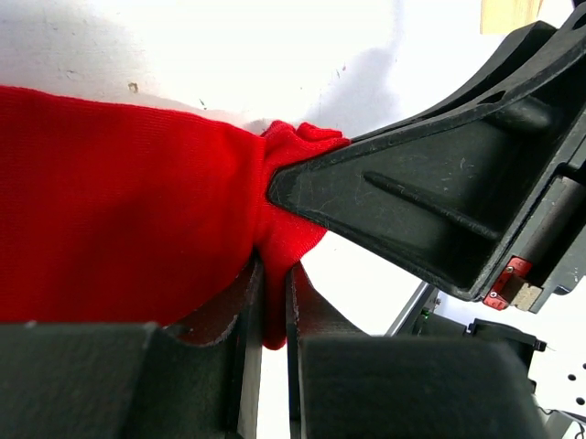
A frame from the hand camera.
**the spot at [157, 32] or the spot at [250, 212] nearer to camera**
The spot at [157, 32].

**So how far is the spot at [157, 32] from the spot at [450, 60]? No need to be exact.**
33cm.

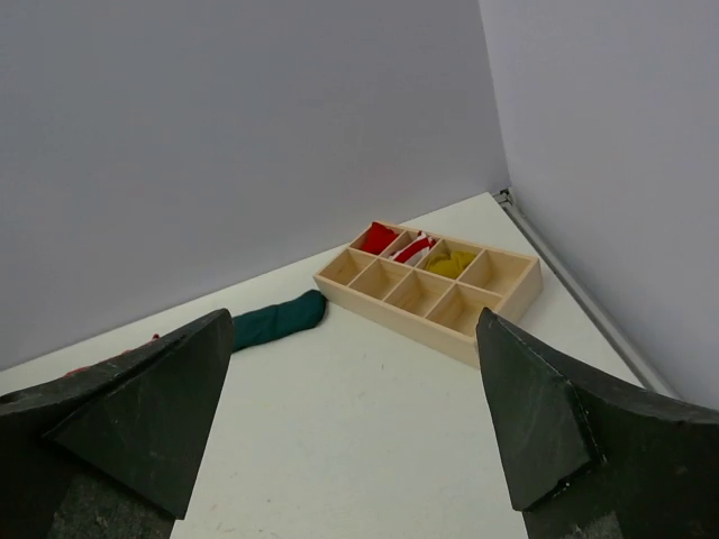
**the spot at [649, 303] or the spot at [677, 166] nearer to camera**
The spot at [677, 166].

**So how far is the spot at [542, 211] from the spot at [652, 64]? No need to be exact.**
38cm.

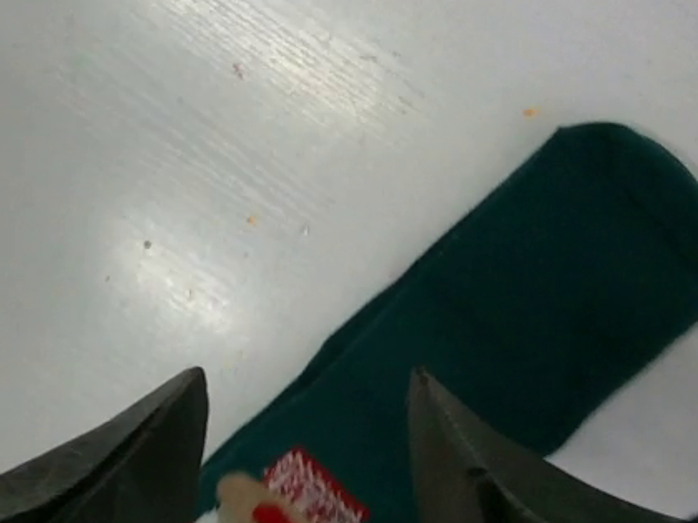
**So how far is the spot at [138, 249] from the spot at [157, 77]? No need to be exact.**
7cm.

